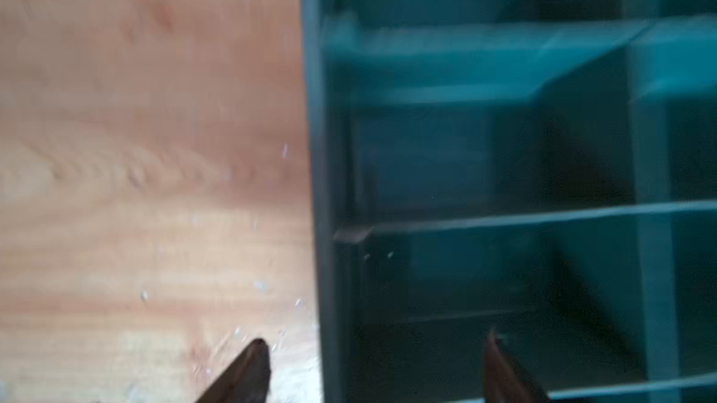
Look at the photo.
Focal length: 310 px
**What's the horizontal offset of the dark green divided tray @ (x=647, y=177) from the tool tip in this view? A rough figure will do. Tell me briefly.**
Something like 11 cm to the right.

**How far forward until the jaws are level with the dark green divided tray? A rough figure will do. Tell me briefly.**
Roughly 4 cm ahead of the tips.

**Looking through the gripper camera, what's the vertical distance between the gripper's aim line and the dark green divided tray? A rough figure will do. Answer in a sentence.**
That's 4 cm up, gripper frame.

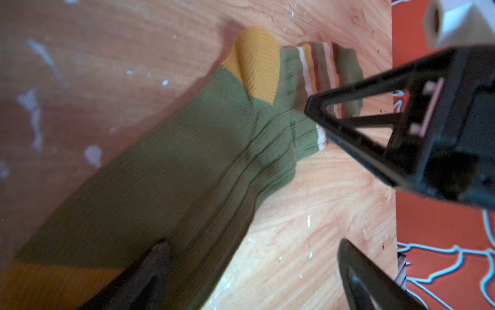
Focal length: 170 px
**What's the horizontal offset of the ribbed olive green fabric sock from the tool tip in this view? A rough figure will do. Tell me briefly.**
Something like 4 cm to the left.

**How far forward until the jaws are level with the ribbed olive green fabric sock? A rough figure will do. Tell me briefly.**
Roughly 2 cm ahead of the tips.

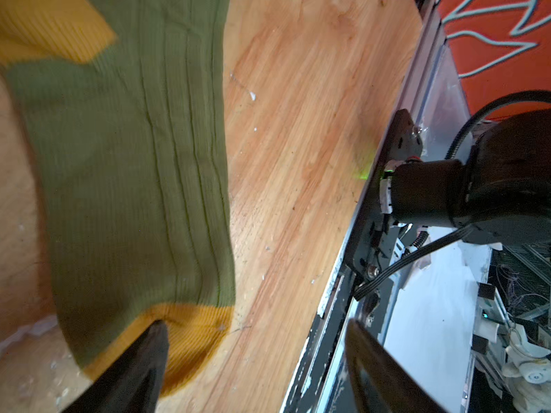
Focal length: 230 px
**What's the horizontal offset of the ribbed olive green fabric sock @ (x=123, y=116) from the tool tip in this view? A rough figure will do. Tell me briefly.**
Something like 6 cm to the left.

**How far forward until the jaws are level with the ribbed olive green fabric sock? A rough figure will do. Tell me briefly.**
Roughly 6 cm ahead of the tips.

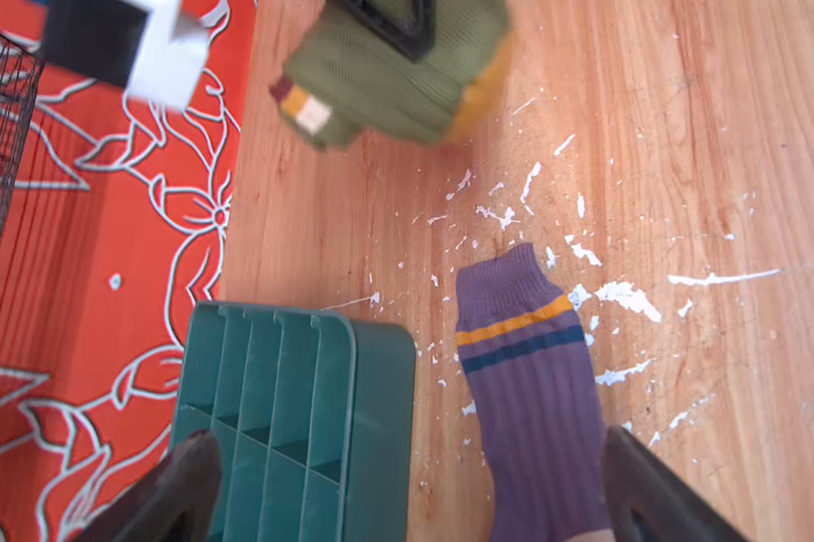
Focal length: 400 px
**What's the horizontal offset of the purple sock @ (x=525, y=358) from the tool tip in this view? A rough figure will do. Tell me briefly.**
Something like 9 cm to the right.

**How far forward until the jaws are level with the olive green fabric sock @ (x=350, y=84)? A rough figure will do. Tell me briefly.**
Roughly 13 cm ahead of the tips.

